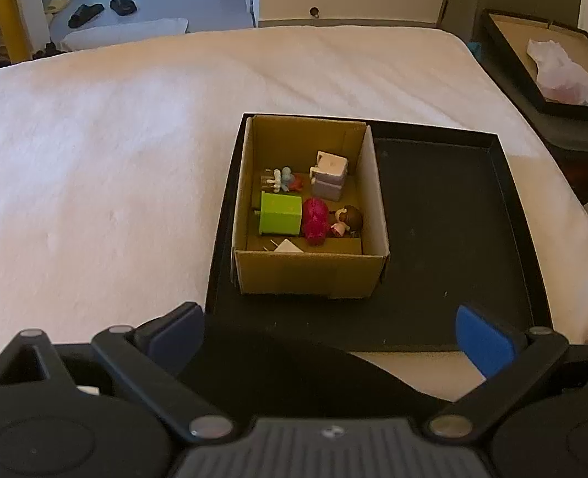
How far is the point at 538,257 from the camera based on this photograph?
472mm

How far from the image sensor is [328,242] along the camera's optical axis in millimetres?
468

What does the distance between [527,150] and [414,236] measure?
0.982 feet

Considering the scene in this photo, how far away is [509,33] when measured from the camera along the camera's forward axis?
30.86 inches

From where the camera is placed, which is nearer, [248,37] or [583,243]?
[583,243]

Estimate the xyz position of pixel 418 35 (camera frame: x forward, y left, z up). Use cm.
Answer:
(81.7, -27.7, 46.0)

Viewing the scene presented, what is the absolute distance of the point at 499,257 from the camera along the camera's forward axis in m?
0.476

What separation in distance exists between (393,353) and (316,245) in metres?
0.147

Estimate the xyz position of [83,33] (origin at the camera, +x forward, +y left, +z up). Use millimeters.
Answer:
(1625, 1050, 961)

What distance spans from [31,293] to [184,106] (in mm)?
383

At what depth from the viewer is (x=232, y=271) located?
1.450ft

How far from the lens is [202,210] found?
50.7 centimetres

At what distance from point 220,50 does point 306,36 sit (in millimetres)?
187

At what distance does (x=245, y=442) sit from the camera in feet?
0.189

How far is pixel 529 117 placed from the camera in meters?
0.694

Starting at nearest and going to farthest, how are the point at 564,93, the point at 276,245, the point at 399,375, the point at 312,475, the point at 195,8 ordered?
the point at 312,475 < the point at 399,375 < the point at 276,245 < the point at 564,93 < the point at 195,8

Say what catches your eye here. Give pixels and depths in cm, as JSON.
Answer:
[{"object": "bed", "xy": [61, 172], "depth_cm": 54.5}, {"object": "black tray", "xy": [452, 238], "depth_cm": 49.1}]

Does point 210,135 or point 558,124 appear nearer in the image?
point 210,135
